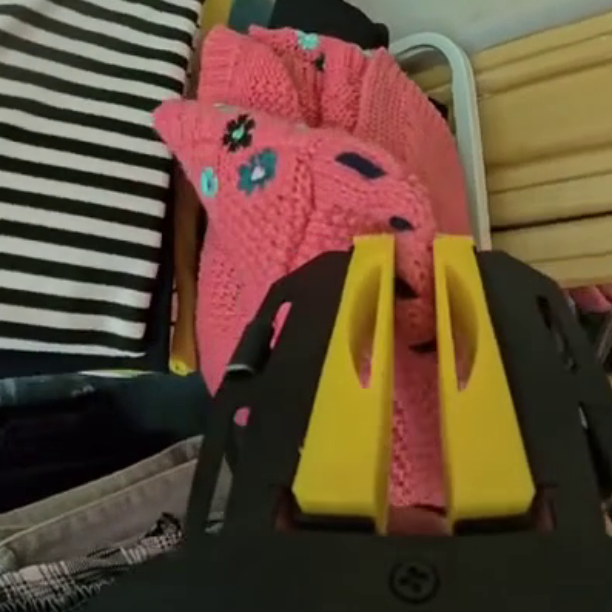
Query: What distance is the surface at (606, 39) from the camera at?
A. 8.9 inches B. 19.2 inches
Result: B
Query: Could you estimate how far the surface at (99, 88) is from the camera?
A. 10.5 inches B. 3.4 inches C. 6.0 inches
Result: A
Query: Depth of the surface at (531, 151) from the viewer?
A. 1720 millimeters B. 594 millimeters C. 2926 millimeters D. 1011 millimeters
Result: B
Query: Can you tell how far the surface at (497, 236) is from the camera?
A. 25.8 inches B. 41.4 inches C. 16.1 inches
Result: A
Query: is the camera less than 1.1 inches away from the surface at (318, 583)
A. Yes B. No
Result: B
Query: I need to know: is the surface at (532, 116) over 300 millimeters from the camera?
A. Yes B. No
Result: A
